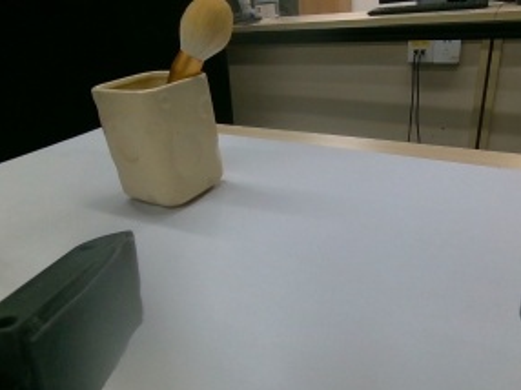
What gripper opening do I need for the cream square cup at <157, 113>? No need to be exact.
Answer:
98 millimeters
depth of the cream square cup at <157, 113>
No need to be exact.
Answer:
321 millimeters
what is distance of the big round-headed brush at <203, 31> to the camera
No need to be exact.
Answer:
325 millimeters
